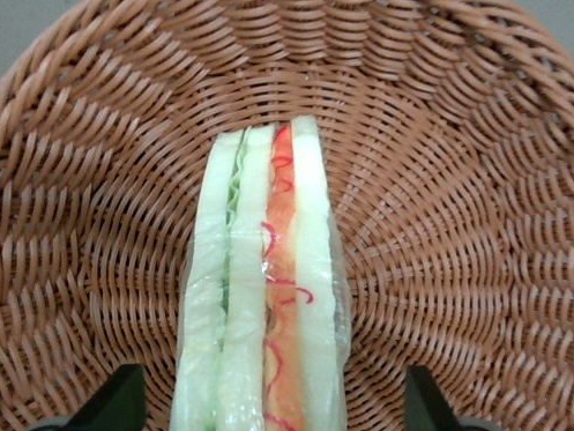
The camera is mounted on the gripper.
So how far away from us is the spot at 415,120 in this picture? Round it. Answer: Around 22 centimetres
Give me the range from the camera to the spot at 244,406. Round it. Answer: Around 12 centimetres
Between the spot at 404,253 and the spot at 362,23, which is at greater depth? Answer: The spot at 404,253
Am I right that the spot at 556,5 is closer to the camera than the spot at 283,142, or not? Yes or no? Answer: No
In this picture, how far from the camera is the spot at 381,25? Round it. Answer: Around 19 centimetres
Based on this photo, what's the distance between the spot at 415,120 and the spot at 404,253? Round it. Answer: Around 6 centimetres
